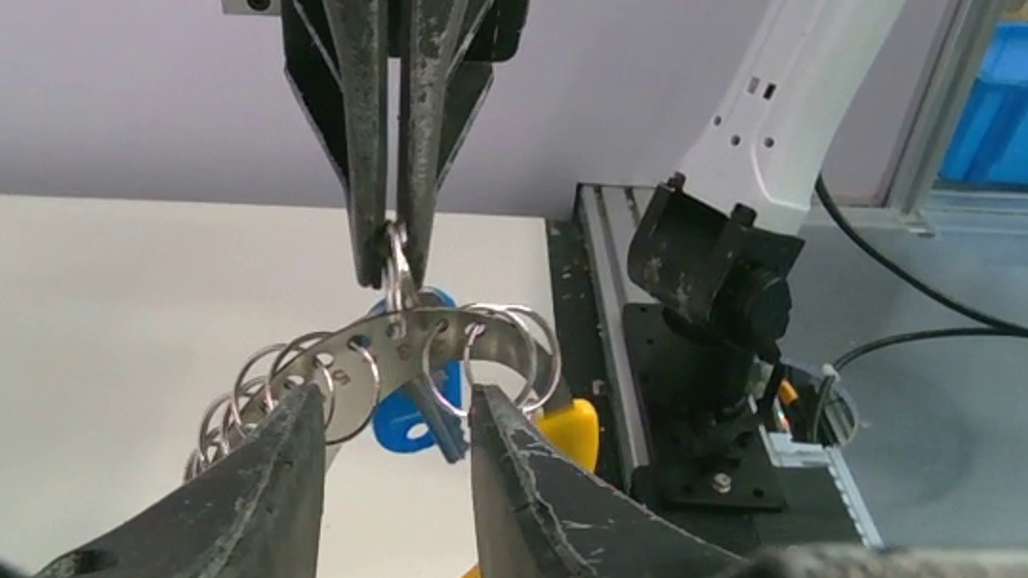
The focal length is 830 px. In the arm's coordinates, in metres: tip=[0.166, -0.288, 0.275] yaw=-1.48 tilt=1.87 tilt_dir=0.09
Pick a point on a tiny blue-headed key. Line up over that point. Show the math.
Tiny blue-headed key: pixel (409, 433)
Spot straight below the gripper: below the image
Gap right in the image ≈ 0.002 m
Gap up in the image ≈ 0.011 m
Image right, in the arm's axes = (cos(yaw), sin(yaw)) = (cos(-1.48), sin(-1.48)) = (0.091, -0.996)
Image up, in the arm's axes = (-sin(yaw), cos(yaw)) = (0.996, 0.091)
Move = gap right × image right + gap up × image up = 0.002 × (0.091, -0.996) + 0.011 × (0.996, 0.091) = (0.011, -0.001) m
Target = tip + move = (0.166, -0.288) + (0.011, -0.001) = (0.177, -0.289) m
Length of the move = √(0.011² + (-0.001)²) = 0.011 m
Lined up before the move (within 0.02 m)? 0.011 < 0.02, so yes
